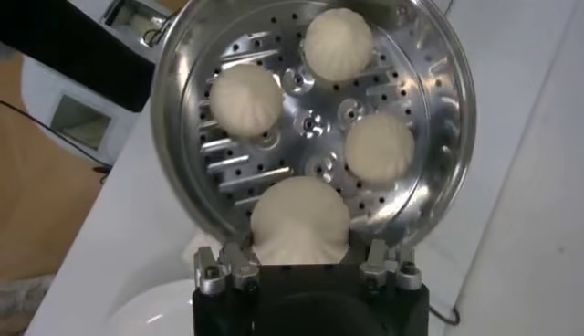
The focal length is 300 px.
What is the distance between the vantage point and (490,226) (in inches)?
20.24

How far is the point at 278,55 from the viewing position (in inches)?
12.54

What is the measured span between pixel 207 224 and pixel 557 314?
1.977ft

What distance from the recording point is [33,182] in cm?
114.1

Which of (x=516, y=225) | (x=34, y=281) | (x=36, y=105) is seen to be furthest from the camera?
(x=34, y=281)

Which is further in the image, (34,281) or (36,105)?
(34,281)

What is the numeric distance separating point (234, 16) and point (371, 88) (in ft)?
0.52

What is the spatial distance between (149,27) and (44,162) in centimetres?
66.5

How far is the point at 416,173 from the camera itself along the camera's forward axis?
31.2 cm

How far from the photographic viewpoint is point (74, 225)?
114.9 centimetres

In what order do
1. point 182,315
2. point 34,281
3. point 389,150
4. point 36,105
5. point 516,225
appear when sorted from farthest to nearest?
point 34,281
point 36,105
point 516,225
point 182,315
point 389,150

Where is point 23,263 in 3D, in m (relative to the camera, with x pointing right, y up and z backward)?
(-1.030, -0.341, -1.131)

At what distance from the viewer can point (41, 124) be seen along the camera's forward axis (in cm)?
93.9

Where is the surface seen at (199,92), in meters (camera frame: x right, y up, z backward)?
(-0.098, 0.083, -0.310)

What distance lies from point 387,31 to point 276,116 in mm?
148

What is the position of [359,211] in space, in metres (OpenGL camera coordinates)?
(0.069, -0.039, -0.315)

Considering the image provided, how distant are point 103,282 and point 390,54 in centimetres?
50.9

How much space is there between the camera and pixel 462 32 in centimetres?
53.1

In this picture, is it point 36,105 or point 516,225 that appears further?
point 36,105

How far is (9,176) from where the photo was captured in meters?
1.13

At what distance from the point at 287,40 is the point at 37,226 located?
1.32 meters

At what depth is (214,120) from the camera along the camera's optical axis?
313 mm

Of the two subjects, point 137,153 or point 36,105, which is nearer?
point 137,153
